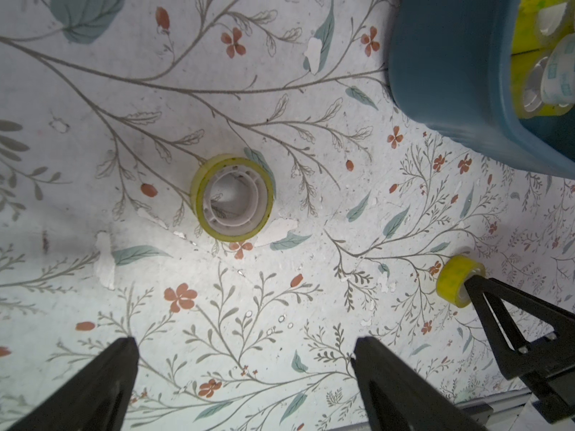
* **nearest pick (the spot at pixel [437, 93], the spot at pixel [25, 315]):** the spot at pixel [25, 315]
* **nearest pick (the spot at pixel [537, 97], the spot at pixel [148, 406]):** the spot at pixel [148, 406]
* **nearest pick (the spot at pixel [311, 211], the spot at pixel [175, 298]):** the spot at pixel [175, 298]
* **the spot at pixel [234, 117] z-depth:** 12 cm
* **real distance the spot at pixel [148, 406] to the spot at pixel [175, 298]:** 8 cm
